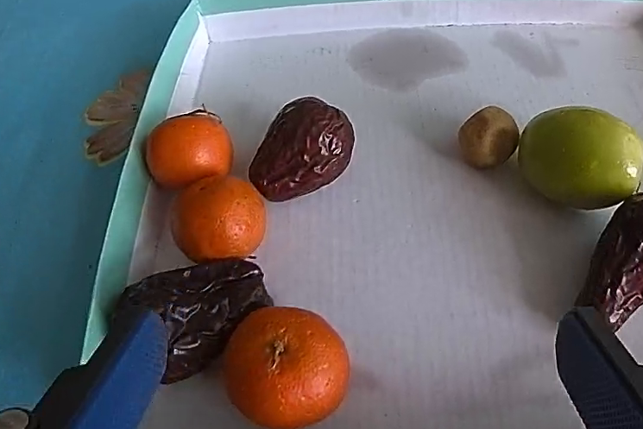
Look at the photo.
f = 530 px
Rotate the picture so its right edge becomes the top. Is the green fruit seen at 577,156 now below or above the dark wrinkled fruit seen at 309,141?
above

If someone blew on the small brown fruit seen at 487,137 from the side facing away from the middle of the photo, which way would it drift in the image, right or left?
left

If the dark wrinkled fruit seen at 309,141 is to end up where the small brown fruit seen at 487,137 is now, must it go right or left in the camera view?
right

